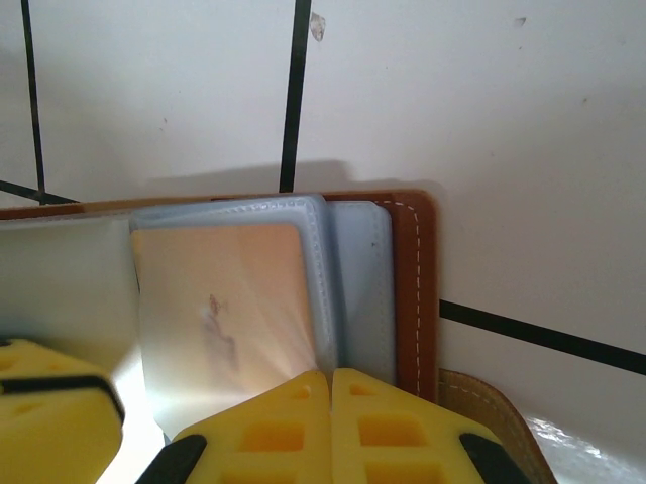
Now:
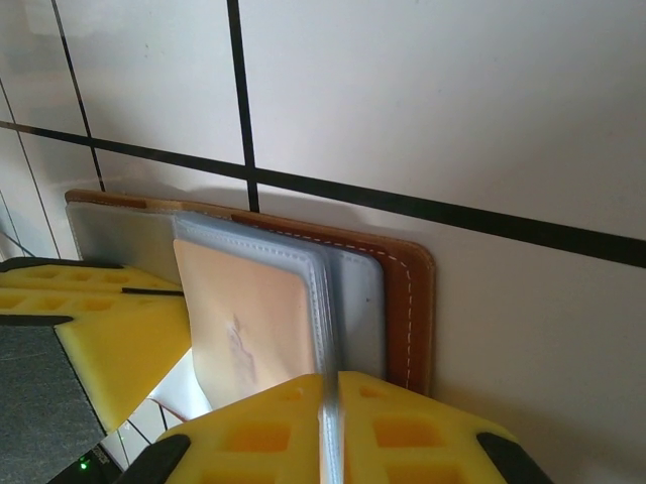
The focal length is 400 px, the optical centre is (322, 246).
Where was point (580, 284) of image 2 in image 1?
[611, 390]
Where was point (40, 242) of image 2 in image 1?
out of view
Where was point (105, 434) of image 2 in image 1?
out of view
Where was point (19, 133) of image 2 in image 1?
out of view
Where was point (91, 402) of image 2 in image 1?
out of view
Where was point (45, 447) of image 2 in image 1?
out of view
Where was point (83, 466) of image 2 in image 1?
out of view
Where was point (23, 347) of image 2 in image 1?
out of view
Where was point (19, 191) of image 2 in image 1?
out of view
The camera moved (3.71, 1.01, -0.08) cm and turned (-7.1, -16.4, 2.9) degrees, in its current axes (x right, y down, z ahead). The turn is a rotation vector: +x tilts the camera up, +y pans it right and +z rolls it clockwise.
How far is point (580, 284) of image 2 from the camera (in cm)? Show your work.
Same point in image 1: (611, 390)
Lens distortion: small
With the camera's turn undone = (611, 390) rotated by (7.1, 16.4, -2.9) degrees = (827, 350)
Parallax in x = 827 - 580 = 247 px
Pixels from centre = 827 - 322 = 505 px
Depth = (focal length * move right - pixels from centre * move ahead) / parallax = (400 * 3.71 - 505 * (-0.08)) / 247 = (1484 - (-40.4)) / 247 = 1524.4 / 247 = 6.2 cm
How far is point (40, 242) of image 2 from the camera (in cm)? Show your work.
Same point in image 1: out of view, so can't triangulate
Estimated depth: about 27.4 cm
